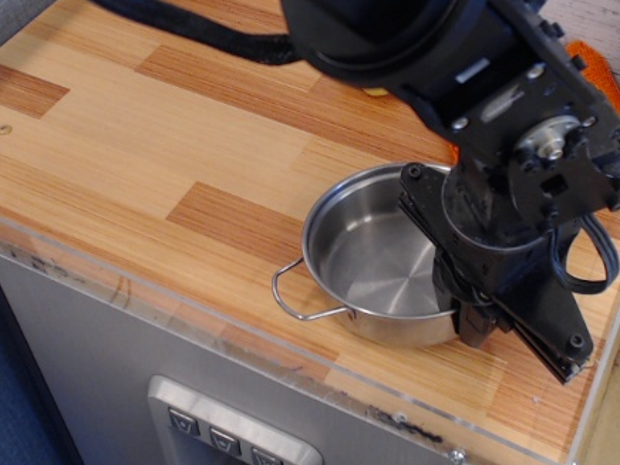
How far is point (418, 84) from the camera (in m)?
0.206
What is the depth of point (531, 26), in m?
0.206
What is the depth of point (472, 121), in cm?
21.6
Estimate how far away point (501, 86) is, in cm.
21.0
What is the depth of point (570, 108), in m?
0.228
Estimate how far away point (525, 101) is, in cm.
21.7
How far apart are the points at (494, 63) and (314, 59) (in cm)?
4.9
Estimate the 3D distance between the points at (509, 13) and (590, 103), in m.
0.047
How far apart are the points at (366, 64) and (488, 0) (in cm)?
3.2
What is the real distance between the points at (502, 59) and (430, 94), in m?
0.020
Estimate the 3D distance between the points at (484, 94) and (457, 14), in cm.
4.4
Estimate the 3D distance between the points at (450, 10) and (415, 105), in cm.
4.4
